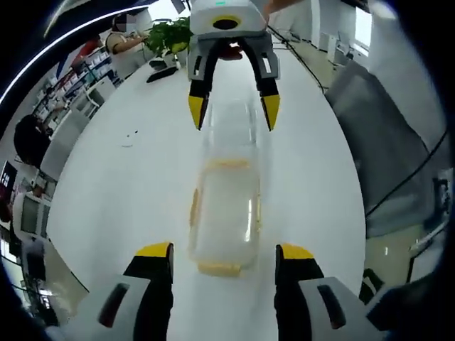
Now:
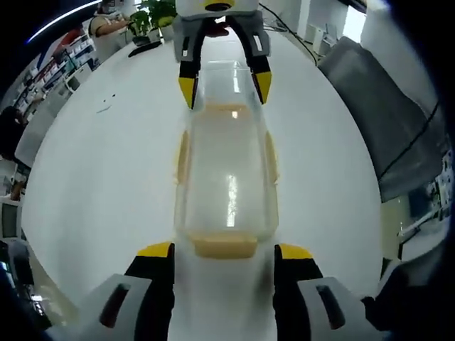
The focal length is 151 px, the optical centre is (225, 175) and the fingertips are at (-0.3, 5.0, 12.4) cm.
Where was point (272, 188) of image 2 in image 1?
[256, 232]
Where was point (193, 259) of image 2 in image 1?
[197, 276]
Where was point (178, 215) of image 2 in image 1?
[189, 250]
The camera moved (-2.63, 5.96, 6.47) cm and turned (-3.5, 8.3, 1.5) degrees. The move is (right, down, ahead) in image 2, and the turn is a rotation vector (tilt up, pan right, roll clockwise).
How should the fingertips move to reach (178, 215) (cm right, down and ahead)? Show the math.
In image 1: (189, 250)
Lens distortion: too large to triangulate
Depth by eye ≈ 16.2 cm
Right of the camera ≈ -5.3 cm
Down from the camera ≈ 4.5 cm
From the fingertips = (right, down, depth) - fingertips = (-5.3, 4.5, 16.2) - (-0.3, 5.0, 12.4) = (-5.0, -0.5, 3.8) cm
Is that point where the fingertips would close? no
